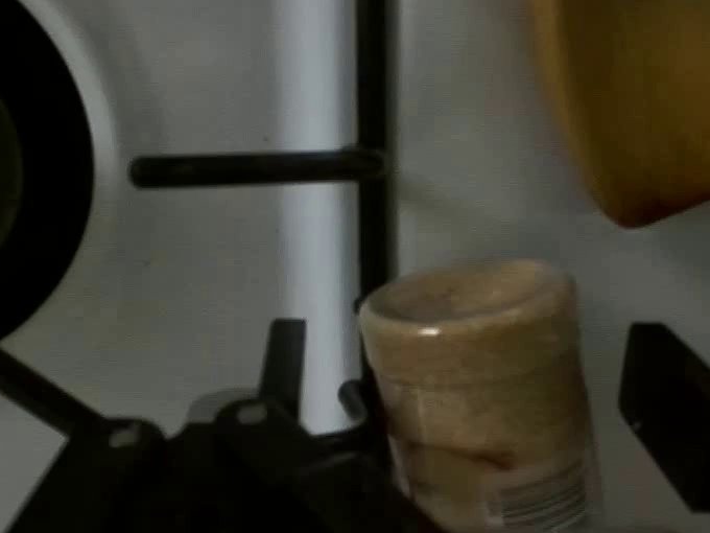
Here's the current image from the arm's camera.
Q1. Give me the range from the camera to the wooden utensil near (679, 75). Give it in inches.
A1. 7.1 in

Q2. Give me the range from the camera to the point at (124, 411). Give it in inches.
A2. 7.5 in

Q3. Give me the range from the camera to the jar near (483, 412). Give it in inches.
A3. 5.7 in

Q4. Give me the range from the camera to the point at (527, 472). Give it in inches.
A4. 5.8 in

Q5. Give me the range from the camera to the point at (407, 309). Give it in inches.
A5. 6.2 in

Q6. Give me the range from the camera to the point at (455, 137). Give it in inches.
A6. 7.1 in

